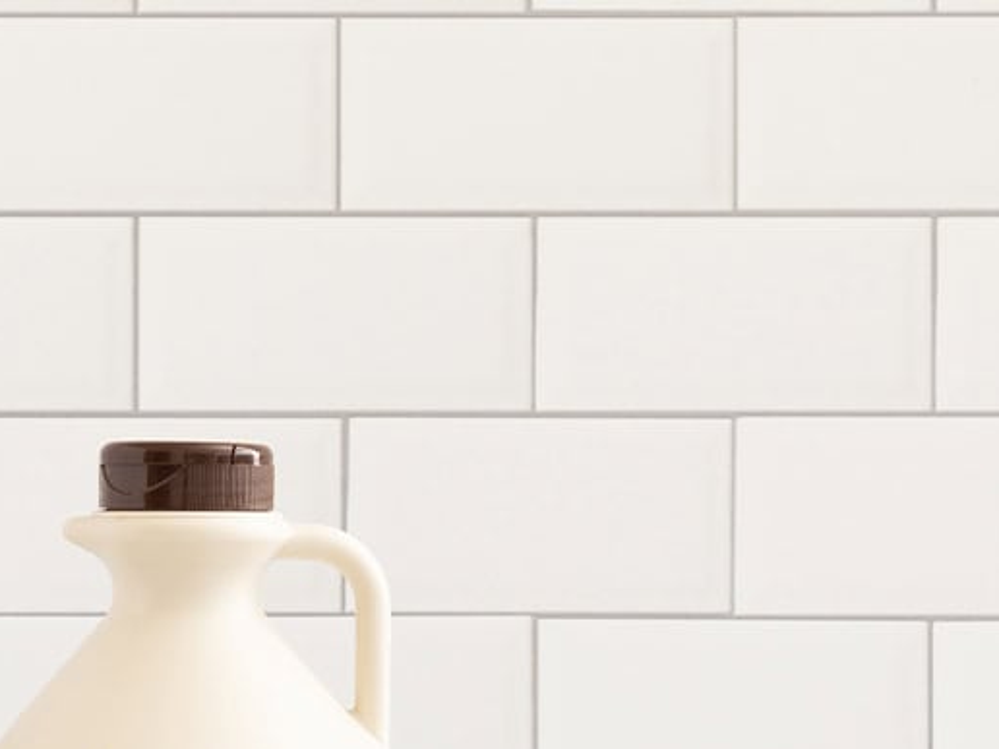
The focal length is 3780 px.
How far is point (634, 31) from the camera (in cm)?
106.6
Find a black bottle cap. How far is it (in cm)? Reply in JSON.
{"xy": [186, 477], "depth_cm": 88.0}
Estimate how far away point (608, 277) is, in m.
1.068
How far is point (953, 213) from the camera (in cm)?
107.0
